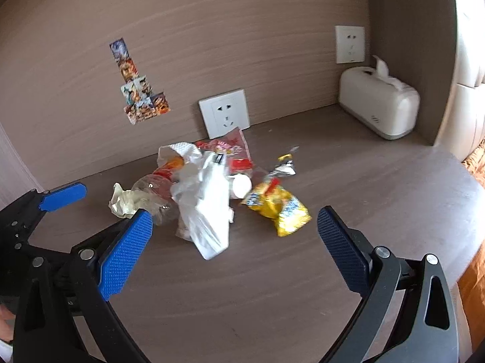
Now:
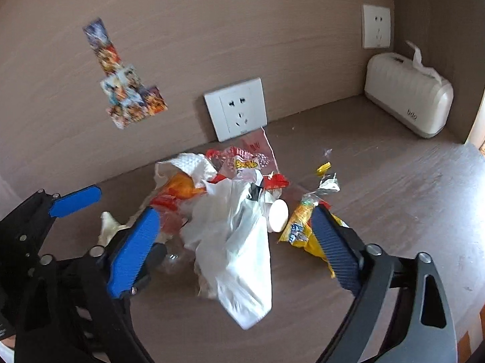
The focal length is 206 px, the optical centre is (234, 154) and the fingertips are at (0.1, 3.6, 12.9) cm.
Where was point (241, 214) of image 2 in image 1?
[206, 170]
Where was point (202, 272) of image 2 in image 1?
[181, 214]
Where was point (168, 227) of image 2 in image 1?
[163, 190]
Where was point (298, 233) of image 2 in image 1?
[255, 199]
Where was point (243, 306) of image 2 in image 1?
[206, 241]
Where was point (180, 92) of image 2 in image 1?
[181, 98]
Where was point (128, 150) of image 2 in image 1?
[138, 141]
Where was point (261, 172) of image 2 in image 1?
[233, 157]
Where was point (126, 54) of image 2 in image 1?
[141, 67]
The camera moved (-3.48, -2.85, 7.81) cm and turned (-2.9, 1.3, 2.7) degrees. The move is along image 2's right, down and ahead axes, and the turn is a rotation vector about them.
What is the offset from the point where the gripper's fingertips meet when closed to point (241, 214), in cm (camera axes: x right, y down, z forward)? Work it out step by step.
Same point in image 1: (206, 170)
Lens distortion: small
With the camera's turn undone = (206, 170) rotated by (2.9, -1.3, -2.7) degrees = (202, 161)
Parallax in y = 161 - 214 = -53 px
Pixels from centre = 161 - 154 = 7 px
Depth = (focal length × move down - pixels from centre × move ahead) / parallax = (206 × (-2.85) - 7 × 7.81) / (-53) = (-587.1 - 54.67) / (-53) = -641.77 / (-53) = 12.1 cm
Right of the camera ≈ 0.5 cm
Down from the camera ≈ 3.7 cm
Offset = (right, down, depth) - fingertips = (0.5, 3.7, 12.1) - (0.1, 3.6, 12.9) = (0.4, 0.1, -0.8) cm
Is that point where the fingertips would close? yes
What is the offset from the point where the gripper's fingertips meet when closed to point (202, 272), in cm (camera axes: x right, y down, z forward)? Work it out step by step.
Same point in image 1: (181, 214)
Lens distortion: too large to triangulate
Depth by eye ≈ 12.1 cm
Right of the camera ≈ -2.1 cm
Down from the camera ≈ 8.0 cm
Offset = (right, down, depth) - fingertips = (-2.1, 8.0, 12.1) - (0.1, 3.6, 12.9) = (-2.2, 4.4, -0.8) cm
Is that point where the fingertips would close? no
